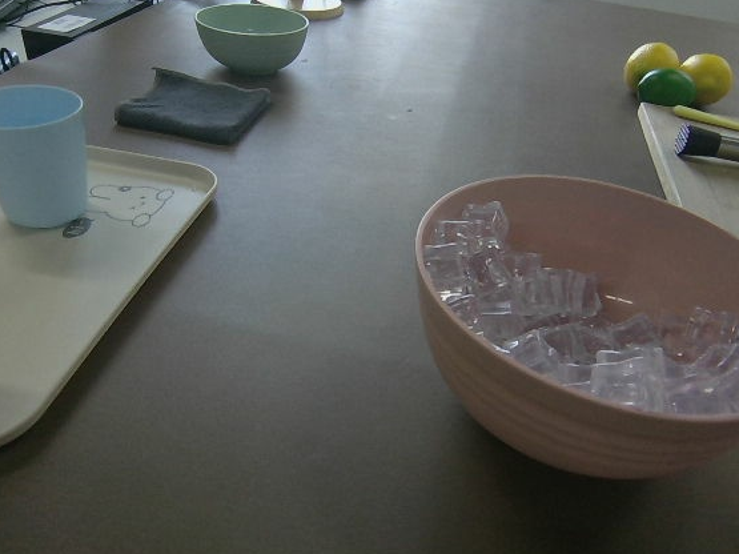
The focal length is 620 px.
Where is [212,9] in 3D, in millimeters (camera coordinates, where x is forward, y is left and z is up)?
(763, 192, 326)

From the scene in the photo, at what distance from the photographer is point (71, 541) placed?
27.1cm

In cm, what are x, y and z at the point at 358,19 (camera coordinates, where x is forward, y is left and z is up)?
(113.2, 1.9, 46.8)

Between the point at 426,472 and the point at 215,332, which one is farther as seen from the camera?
the point at 215,332

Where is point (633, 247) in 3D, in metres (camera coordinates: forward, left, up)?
(0.371, -0.159, 0.018)

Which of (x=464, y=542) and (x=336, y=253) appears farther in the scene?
(x=336, y=253)

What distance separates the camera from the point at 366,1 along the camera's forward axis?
1.228 m

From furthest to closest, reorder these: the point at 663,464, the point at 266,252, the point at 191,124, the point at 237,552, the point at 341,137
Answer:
the point at 341,137 > the point at 191,124 > the point at 266,252 > the point at 237,552 > the point at 663,464

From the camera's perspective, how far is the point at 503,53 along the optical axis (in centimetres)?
100.8

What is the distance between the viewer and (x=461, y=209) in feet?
1.165

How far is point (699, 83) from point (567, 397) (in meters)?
0.688

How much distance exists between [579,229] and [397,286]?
0.447 feet

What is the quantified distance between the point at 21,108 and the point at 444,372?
360 mm

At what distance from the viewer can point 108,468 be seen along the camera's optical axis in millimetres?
304

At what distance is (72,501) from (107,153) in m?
0.348

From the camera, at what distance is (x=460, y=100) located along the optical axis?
80.5 centimetres

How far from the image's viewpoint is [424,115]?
74.9 centimetres

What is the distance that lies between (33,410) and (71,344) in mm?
59

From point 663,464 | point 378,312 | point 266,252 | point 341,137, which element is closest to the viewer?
point 663,464

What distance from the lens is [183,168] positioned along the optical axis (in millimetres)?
543

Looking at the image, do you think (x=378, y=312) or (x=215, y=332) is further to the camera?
(x=378, y=312)

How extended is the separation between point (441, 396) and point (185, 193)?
0.988 ft

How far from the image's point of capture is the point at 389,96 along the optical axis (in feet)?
2.621
